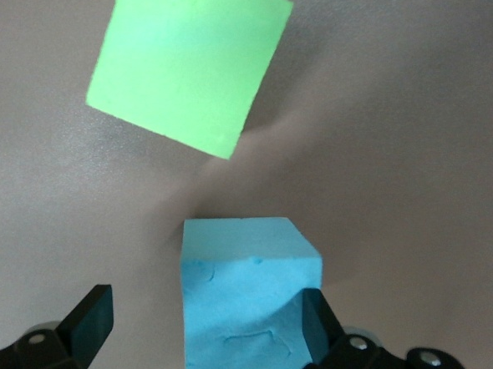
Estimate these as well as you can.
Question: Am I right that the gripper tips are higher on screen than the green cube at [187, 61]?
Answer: no

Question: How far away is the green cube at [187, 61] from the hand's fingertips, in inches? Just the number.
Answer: 4.6

